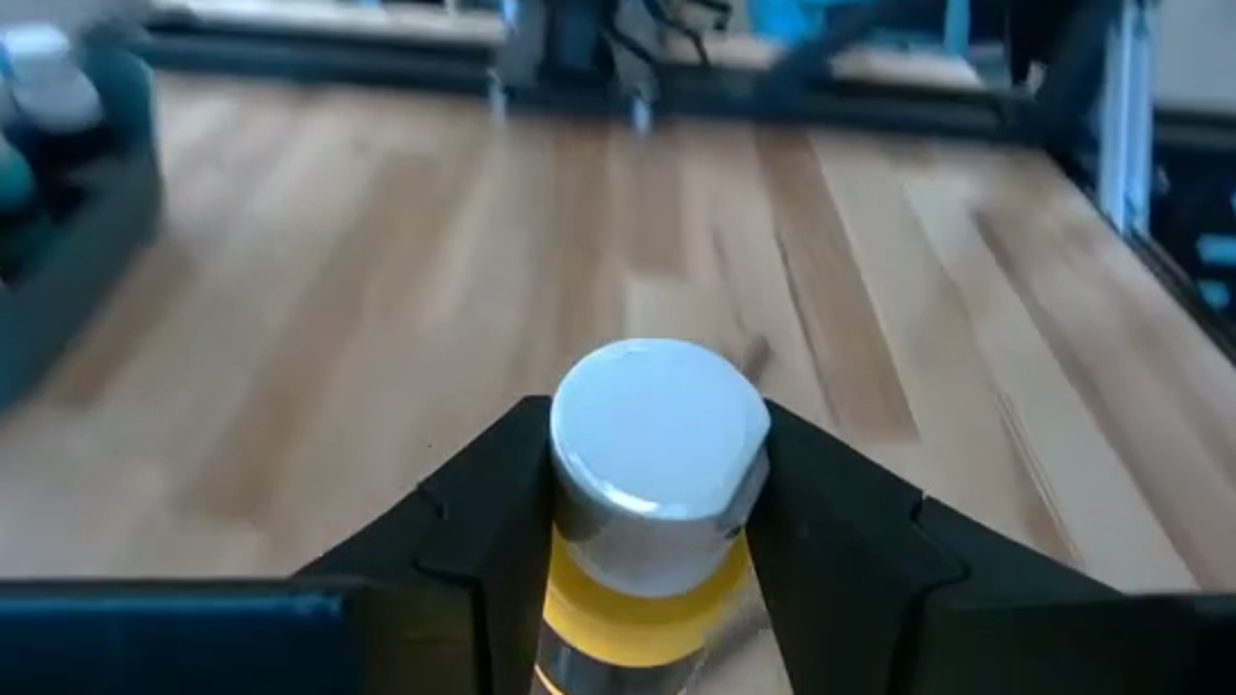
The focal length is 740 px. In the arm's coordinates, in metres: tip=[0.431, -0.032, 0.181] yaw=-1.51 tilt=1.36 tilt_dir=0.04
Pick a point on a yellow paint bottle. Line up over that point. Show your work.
Yellow paint bottle: at (632, 516)
Spot straight below the gripper: (649, 445)
Gap right in the picture ≈ -0.006 m
Gap up in the picture ≈ -0.026 m
Picture right, in the arm's axes = (cos(yaw), sin(yaw)) = (cos(-1.51), sin(-1.51)) = (0.061, -0.998)
Picture up, in the arm's axes = (-sin(yaw), cos(yaw)) = (0.998, 0.061)
Move = gap right × picture right + gap up × picture up = -0.006 × (0.061, -0.998) + (-0.026) × (0.998, 0.061) = (-0.026, 0.004) m
Target = tip + move = (0.431, -0.032) + (-0.026, 0.004) = (0.405, -0.028) m
Length of the move = √((-0.026)² + 0.004²) = 0.026 m
Already lined up (within 0.02 m)? 0.026 ≥ 0.02, so no
